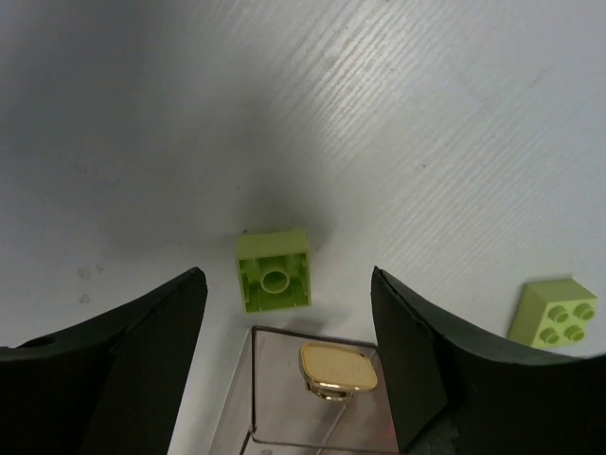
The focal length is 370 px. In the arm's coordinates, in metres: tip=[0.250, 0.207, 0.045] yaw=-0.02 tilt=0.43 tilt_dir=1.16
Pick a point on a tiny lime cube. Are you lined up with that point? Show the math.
Tiny lime cube: pixel (272, 260)
Where the gripper would land: (282, 252)
Offset right in the picture: about -0.004 m
Offset up in the picture: about -0.004 m
Picture right, in the arm's axes = (cos(yaw), sin(yaw)) = (cos(-0.02), sin(-0.02)) = (1.000, -0.020)
Picture up, in the arm's axes = (-sin(yaw), cos(yaw)) = (0.020, 1.000)
Move = offset right * picture right + offset up * picture up = -0.004 * (1.000, -0.020) + (-0.004) * (0.020, 1.000) = (-0.004, -0.004) m
New position = tip + move = (0.250, 0.207) + (-0.004, -0.004) = (0.246, 0.203) m
Distance to move = sqrt((-0.004)^2 + (-0.004)^2) = 0.006 m
Lined up (within 0.02 m)? 0.006 < 0.02, so yes
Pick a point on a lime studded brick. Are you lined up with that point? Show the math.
Lime studded brick: pixel (556, 308)
Where the gripper would land: (282, 252)
Offset right in the picture: about 0.152 m
Offset up in the picture: about -0.046 m
Picture right, in the arm's axes = (cos(yaw), sin(yaw)) = (cos(-0.02), sin(-0.02)) = (1.000, -0.020)
Picture up, in the arm's axes = (-sin(yaw), cos(yaw)) = (0.020, 1.000)
Move = offset right * picture right + offset up * picture up = 0.152 * (1.000, -0.020) + (-0.046) * (0.020, 1.000) = (0.151, -0.049) m
New position = tip + move = (0.250, 0.207) + (0.151, -0.049) = (0.401, 0.158) m
Distance to move = sqrt(0.151^2 + (-0.049)^2) = 0.159 m
Lined up (within 0.02 m)? 0.159 >= 0.02, so no
